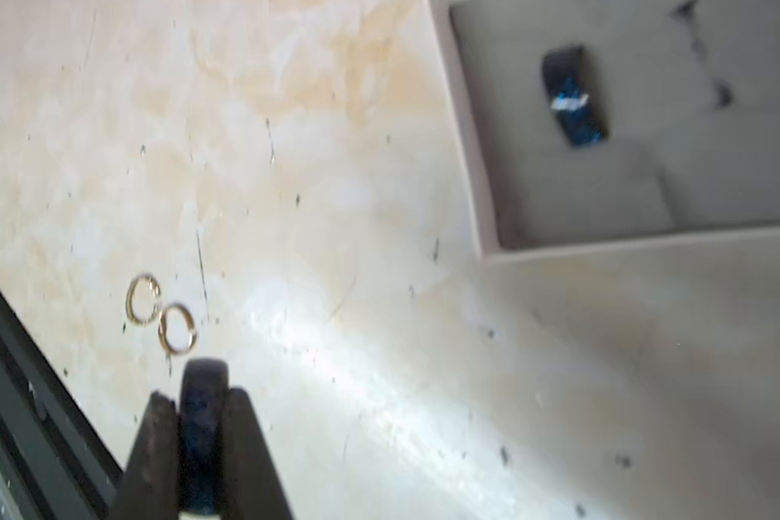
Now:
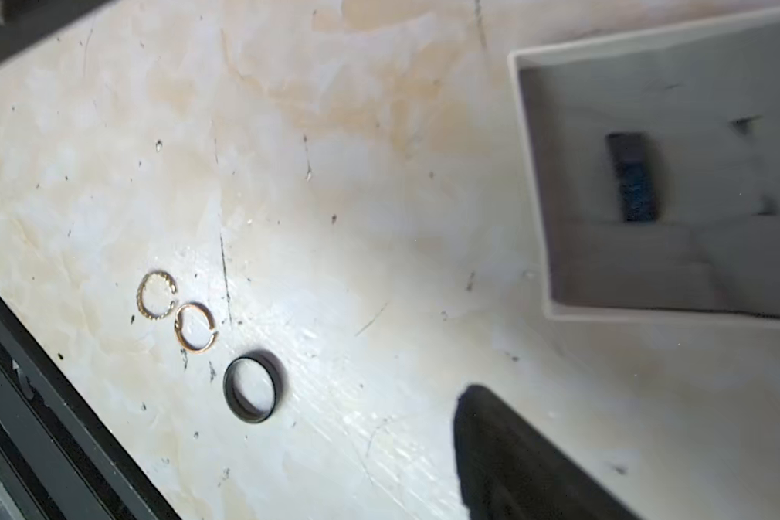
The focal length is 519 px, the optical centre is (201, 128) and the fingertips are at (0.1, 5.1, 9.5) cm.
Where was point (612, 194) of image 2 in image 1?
[551, 120]
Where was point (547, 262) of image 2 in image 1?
[478, 205]
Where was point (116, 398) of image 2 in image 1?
[111, 411]
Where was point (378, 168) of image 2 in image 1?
[336, 140]
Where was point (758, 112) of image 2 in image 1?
out of view
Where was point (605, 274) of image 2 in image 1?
[552, 211]
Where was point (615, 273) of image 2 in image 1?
[563, 207]
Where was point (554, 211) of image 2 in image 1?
[490, 149]
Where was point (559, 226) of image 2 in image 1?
[497, 165]
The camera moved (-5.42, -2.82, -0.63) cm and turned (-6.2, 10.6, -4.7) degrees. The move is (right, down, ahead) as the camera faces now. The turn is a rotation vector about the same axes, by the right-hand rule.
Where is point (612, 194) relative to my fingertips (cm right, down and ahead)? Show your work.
Match in image 1: (551, 120)
Lens distortion: small
Without the rotation = (551, 120) rotated by (6.2, -10.6, 4.7) degrees = (428, 89)
Disparity in x = 428 - 612 = -184 px
Pixels from centre = 428 - 201 = 227 px
Depth = (focal length * move right - pixels from centre * move ahead) / disparity = (519 * (-5.42) - 227 * (-0.63)) / (-184) = (-2812.98 - (-143.01)) / (-184) = -2669.97 / (-184) = 14.5 cm
Right of the camera = (x - centre x) * depth / focal length = (612 - 201) * 14.5 / 519 = 11.5 cm
Down from the camera = (y - centre y) * depth / focal length = (194 - 128) * 14.5 / 519 = 1.8 cm
From the fingertips = (right, down, depth) - fingertips = (11.5, 1.8, 14.5) - (0.1, 5.1, 9.5) = (11.4, -3.3, 5.0) cm
Is that point where the fingertips would close? no
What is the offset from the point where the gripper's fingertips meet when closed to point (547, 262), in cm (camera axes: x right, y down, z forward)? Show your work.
Match in image 1: (478, 205)
Lens distortion: small
Without the rotation = (478, 205) rotated by (6.2, -10.6, 4.7) degrees = (358, 161)
Disparity in x = 358 - 547 = -189 px
Pixels from centre = 358 - 201 = 157 px
Depth = (focal length * move right - pixels from centre * move ahead) / disparity = (519 * (-5.42) - 157 * (-0.63)) / (-189) = (-2812.98 - (-98.91)) / (-189) = -2714.07 / (-189) = 14.4 cm
Right of the camera ≈ 9.7 cm
Down from the camera ≈ 3.5 cm
From the fingertips = (right, down, depth) - fingertips = (9.7, 3.5, 14.4) - (0.1, 5.1, 9.5) = (9.6, -1.6, 4.9) cm
Is that point where the fingertips would close? no
